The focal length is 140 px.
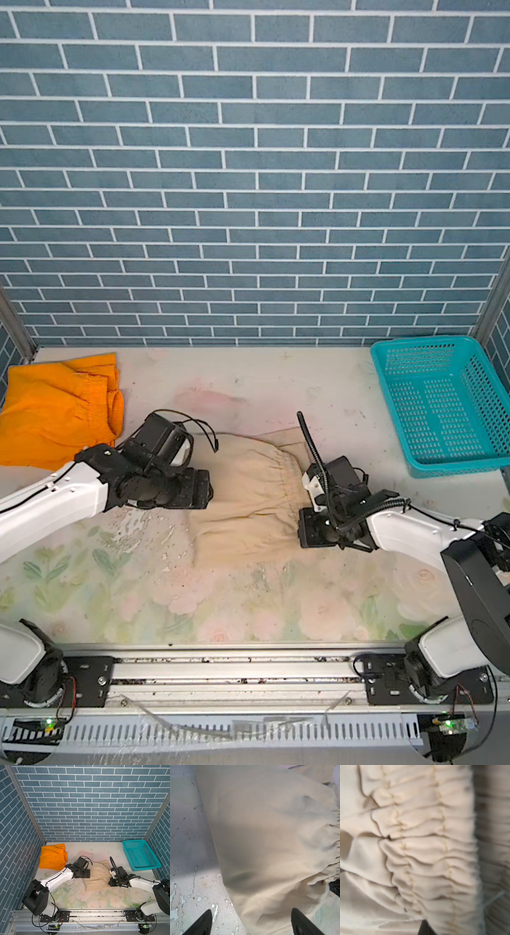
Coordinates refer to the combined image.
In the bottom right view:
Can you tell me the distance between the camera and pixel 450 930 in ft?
0.20

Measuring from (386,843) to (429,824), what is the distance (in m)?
0.02

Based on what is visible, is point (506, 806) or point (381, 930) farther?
point (381, 930)

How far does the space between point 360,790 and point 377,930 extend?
0.307 feet

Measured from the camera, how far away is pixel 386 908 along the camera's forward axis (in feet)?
0.28

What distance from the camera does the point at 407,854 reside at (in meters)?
0.06

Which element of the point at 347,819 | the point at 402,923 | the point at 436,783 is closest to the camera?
the point at 436,783

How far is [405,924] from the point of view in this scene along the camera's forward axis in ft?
0.32

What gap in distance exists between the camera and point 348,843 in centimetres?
8.3

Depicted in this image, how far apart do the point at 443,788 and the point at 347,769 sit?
4.1 cm

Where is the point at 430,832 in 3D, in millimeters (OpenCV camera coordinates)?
(3, -7, 56)

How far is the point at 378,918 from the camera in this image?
8.8 centimetres

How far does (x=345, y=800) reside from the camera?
6.6 centimetres

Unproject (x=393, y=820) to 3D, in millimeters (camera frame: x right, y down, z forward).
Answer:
(-13, -12, 60)

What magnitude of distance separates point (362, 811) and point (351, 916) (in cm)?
6.1

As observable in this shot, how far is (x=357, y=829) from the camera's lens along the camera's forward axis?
7.6 cm

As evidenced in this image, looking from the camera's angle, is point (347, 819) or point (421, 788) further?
point (347, 819)

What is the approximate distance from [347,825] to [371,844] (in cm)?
1.8

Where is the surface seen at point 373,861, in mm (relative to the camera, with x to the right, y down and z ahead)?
(-26, 5, 74)

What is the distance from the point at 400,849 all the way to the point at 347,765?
3.9 cm

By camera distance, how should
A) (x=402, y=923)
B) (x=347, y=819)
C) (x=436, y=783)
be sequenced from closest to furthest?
1. (x=436, y=783)
2. (x=347, y=819)
3. (x=402, y=923)

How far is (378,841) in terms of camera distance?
70 millimetres
